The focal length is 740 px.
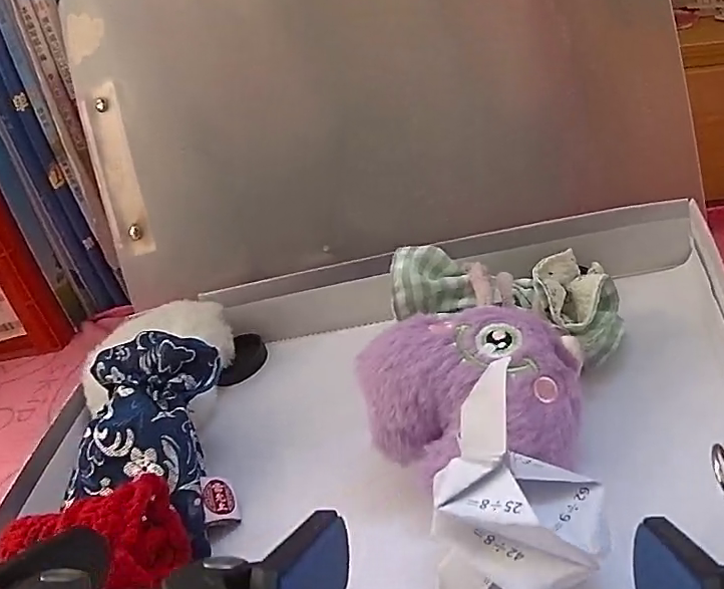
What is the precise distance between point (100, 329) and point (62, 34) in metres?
0.192

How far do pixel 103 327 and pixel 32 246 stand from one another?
0.074 metres

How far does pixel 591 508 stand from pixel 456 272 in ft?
0.388

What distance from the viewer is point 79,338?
48.7 cm

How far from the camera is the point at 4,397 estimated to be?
18.18 inches

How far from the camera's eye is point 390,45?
0.340m

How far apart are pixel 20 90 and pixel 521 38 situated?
298mm

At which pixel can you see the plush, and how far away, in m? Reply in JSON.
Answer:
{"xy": [446, 382], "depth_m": 0.241}

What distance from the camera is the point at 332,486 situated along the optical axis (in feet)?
0.909

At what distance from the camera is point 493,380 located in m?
0.207

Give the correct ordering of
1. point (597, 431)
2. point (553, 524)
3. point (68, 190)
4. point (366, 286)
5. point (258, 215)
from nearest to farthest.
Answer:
point (553, 524) → point (597, 431) → point (366, 286) → point (258, 215) → point (68, 190)

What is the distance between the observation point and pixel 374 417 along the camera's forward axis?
0.839 feet

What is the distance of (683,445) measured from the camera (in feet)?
0.742

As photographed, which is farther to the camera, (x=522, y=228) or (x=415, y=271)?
(x=522, y=228)

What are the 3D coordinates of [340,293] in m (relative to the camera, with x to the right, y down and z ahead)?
(-0.010, -0.001, 0.361)

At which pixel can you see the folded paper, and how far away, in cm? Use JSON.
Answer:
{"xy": [516, 513], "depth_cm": 18.8}

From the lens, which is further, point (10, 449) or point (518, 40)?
point (10, 449)

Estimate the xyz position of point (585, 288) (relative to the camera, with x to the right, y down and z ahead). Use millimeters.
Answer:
(80, -3, 263)

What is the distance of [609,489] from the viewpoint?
225 mm
